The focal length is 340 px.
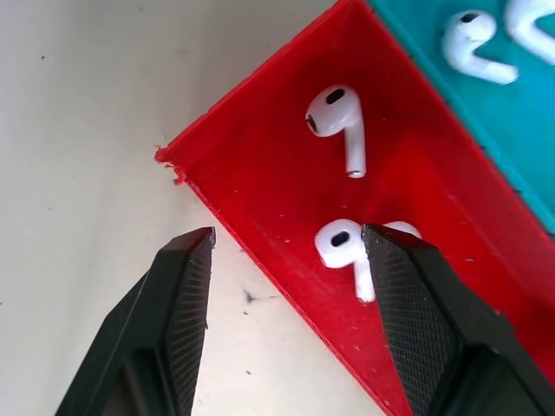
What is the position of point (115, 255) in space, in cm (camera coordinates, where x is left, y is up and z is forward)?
(6.8, -2.0, 14.6)

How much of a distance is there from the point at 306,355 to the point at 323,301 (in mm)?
27

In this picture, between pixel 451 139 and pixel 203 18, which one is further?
pixel 203 18

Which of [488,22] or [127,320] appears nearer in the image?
[127,320]

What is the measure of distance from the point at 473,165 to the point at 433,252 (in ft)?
0.151

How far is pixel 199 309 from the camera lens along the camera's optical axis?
0.274 ft

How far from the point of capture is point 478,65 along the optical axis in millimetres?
125

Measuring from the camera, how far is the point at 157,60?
0.142 meters

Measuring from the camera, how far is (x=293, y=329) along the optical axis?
147 millimetres

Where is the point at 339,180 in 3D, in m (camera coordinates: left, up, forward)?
(-0.027, 0.011, 0.137)

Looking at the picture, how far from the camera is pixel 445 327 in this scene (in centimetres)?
6.0

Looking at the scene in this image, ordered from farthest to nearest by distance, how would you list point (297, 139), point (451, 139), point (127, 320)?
1. point (297, 139)
2. point (451, 139)
3. point (127, 320)

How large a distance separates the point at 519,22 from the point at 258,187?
0.381ft

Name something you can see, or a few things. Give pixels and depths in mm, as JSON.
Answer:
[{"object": "earbud", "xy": [339, 244], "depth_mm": 125}]

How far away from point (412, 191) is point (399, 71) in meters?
0.052

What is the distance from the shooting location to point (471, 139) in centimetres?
9.9

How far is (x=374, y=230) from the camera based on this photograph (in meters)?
0.105

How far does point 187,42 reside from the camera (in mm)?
141
